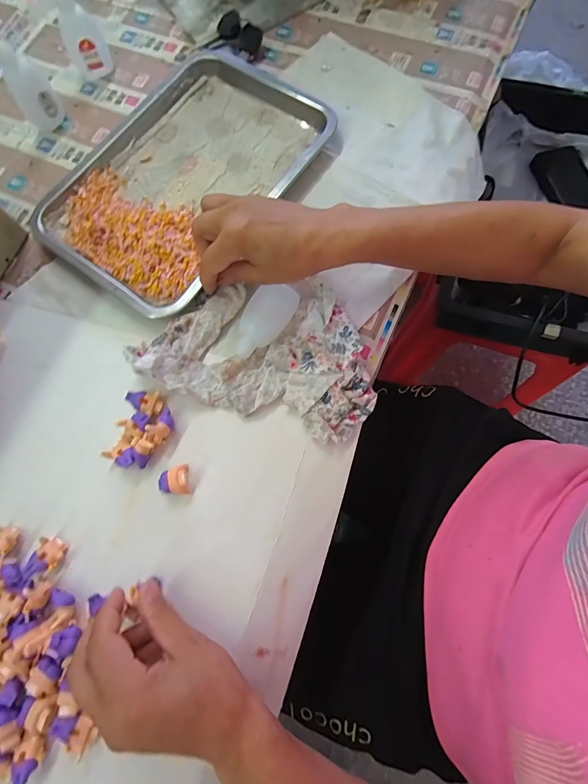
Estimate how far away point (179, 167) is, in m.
0.397
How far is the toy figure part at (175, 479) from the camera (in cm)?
32.2
